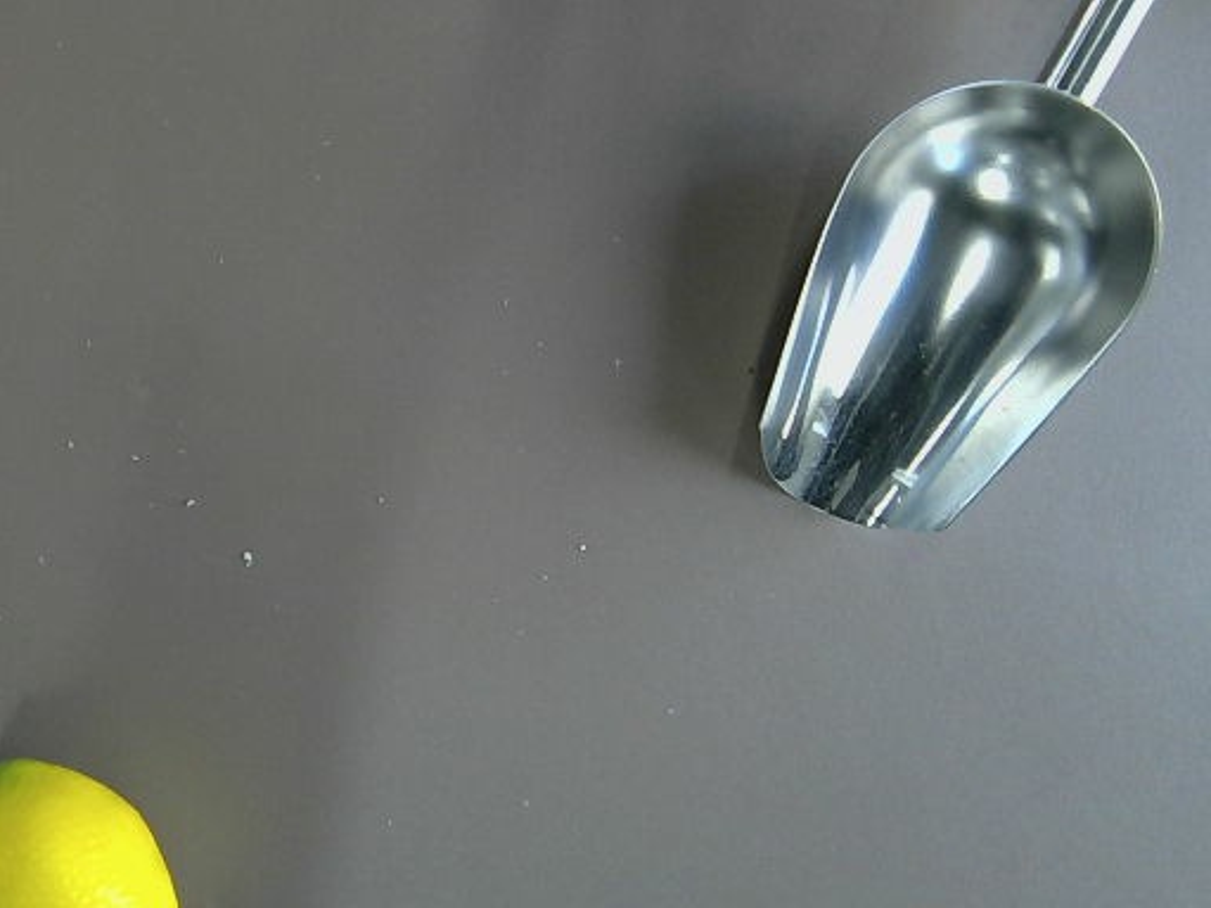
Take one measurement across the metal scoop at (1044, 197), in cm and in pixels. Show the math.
Actual span ≈ 8.9 cm
Endpoints: (929, 98), (1148, 287)
Span in pixels = sqrt((1148 - 929)^2 + (287 - 98)^2) = 289 px
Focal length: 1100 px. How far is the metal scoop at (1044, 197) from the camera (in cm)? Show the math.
Depth = focal length * actual span / span in pixels = 1100 * 8.9 / 289 = 33.9 cm
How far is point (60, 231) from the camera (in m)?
0.38
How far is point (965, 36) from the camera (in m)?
0.38
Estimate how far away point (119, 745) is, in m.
0.37
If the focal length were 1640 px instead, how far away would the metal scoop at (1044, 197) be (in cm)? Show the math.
Depth = focal length * actual span / span in pixels = 1640 * 8.9 / 289 = 50.5 cm
